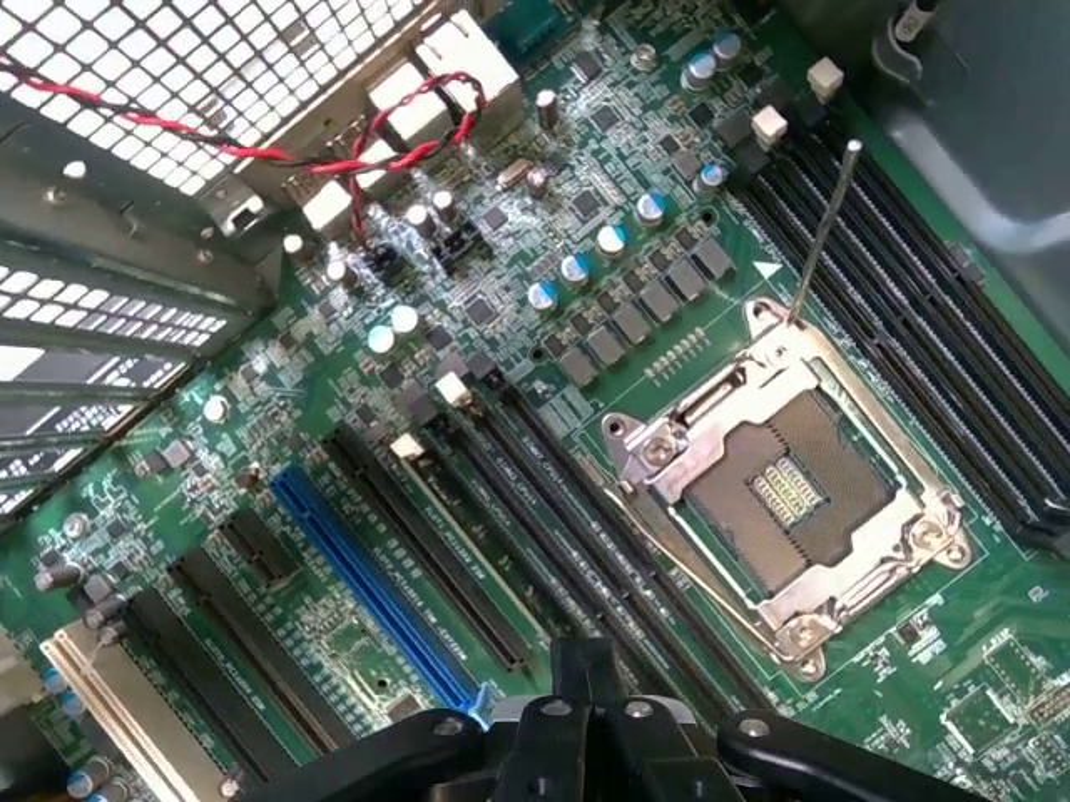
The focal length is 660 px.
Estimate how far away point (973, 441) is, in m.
0.197
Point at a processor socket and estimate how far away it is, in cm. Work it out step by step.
Location: (778, 483)
Edges: (696, 388), (873, 603)
Span in pixels = sqrt((873 - 696)**2 + (603 - 388)**2) = 278 px
Physical span ~ 8.4 cm
Distance from the camera = focal length * physical span / span in pixels = 660 * 8.4 / 278 = 19.9 cm
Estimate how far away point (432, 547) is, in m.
0.200
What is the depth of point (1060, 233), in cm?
17.4
